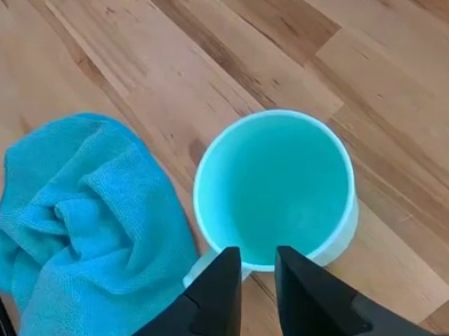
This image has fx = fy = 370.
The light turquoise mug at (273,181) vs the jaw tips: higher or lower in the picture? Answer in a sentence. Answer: In the picture, the light turquoise mug at (273,181) appears higher than the jaw tips.
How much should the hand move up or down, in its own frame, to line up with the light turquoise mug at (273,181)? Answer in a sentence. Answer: The up/down move of the end effector in its own frame that lines it up with the light turquoise mug at (273,181) is 1.1 inches down.
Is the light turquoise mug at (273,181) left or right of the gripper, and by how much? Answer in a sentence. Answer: Measured sideways from the fingers, the position of the light turquoise mug at (273,181) is 0.9 inches to the right.
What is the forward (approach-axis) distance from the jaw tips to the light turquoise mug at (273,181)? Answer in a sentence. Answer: Measured along the approach axis, the fingertips are short of the light turquoise mug at (273,181) by 6.3 inches.
